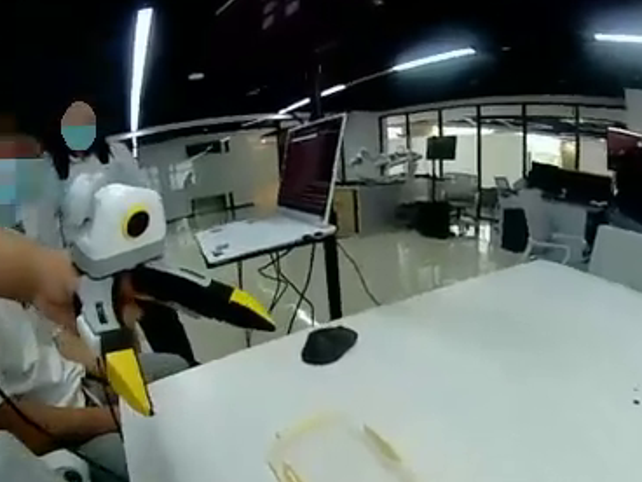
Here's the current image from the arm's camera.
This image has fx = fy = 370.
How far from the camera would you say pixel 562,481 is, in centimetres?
It's 24.6 cm away.
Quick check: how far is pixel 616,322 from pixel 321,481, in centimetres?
They're about 67.6 cm apart.
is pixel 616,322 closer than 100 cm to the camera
yes
